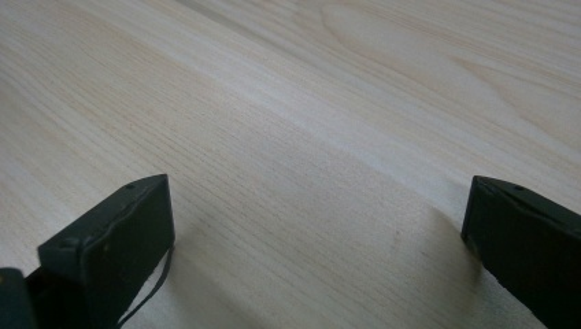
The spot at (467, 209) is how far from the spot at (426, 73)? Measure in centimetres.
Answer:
around 7.6 centimetres
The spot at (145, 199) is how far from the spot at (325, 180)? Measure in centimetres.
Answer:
around 6.4 centimetres
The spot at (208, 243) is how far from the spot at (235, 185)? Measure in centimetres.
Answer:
around 2.3 centimetres
